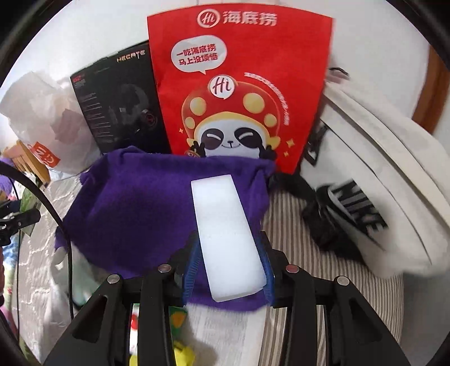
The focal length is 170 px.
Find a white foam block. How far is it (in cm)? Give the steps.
Pixel: (225, 236)
Opposite edges: (200, 243), (250, 230)
Size in pixels = sqrt((250 - 200)^2 + (243 - 230)^2) = 52 px
Physical size ≈ 2.7 cm
Depth = focal length * physical size / size in pixels = 170 * 2.7 / 52 = 8.8 cm
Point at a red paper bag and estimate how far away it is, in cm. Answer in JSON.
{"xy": [239, 84], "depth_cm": 19.0}
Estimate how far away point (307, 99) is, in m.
0.18
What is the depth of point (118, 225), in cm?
24.0
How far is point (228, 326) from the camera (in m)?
0.16
